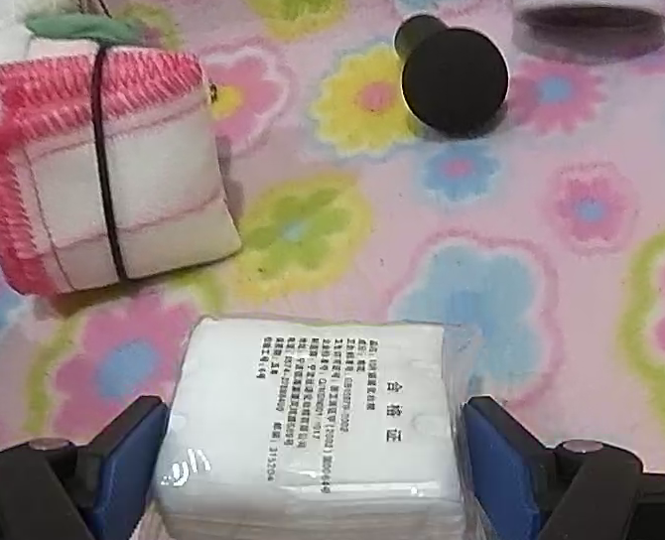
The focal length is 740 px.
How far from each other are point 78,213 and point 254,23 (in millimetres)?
145

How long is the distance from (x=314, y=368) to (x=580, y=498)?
66 mm

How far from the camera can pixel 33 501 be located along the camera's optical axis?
0.078 m

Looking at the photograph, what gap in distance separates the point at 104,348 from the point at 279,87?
5.33 inches

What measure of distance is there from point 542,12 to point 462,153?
0.241 feet

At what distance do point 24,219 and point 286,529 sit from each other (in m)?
0.136

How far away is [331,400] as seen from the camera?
132 millimetres

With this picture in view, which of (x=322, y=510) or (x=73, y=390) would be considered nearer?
(x=322, y=510)

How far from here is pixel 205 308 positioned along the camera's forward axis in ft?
0.744

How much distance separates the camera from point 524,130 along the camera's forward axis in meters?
0.252

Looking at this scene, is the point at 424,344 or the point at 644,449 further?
the point at 644,449

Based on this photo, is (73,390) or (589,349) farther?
(73,390)

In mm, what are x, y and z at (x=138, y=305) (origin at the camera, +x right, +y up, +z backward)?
(-63, -12, -234)

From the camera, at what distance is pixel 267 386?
5.29 inches

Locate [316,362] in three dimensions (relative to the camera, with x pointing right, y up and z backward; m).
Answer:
(-0.003, -0.017, -0.139)

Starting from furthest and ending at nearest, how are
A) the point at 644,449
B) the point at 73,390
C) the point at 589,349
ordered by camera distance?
the point at 73,390, the point at 589,349, the point at 644,449

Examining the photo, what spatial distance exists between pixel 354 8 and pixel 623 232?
162 millimetres

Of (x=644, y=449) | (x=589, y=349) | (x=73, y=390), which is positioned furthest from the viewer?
(x=73, y=390)

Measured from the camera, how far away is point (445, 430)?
0.126 meters

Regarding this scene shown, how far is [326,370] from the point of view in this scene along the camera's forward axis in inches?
5.39

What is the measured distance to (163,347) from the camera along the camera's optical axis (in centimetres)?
21.9

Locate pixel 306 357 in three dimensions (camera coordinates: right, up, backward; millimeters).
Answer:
(-5, -17, -140)

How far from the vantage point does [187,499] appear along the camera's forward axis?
0.391 ft
